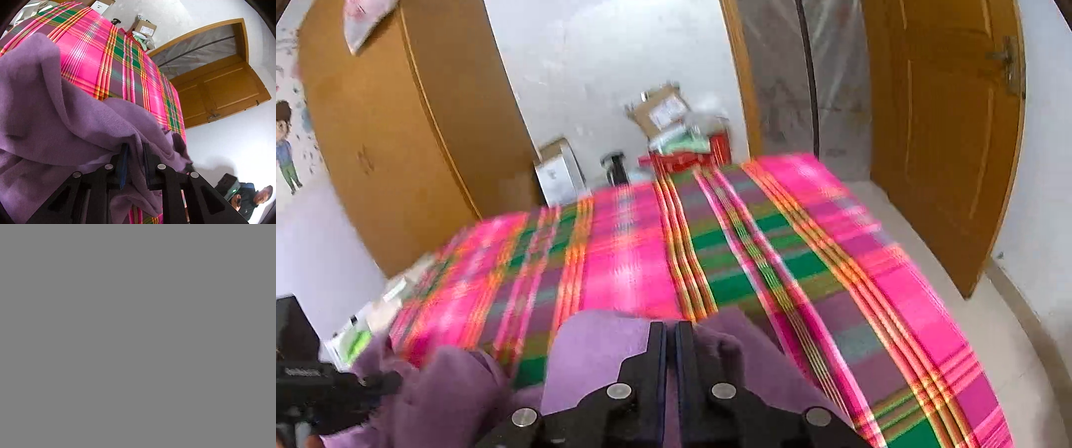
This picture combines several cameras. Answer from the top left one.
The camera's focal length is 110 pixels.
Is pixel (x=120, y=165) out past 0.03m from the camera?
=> yes
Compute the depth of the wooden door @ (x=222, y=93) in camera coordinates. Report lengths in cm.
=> Close to 109.5cm.
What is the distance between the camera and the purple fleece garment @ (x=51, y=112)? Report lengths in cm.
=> It's about 9.5cm away.
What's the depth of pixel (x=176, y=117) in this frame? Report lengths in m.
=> Looks like 0.473m.
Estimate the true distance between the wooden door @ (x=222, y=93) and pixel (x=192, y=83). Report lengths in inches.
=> approx 22.6in
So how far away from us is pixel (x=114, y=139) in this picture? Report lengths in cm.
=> Close to 11.9cm.
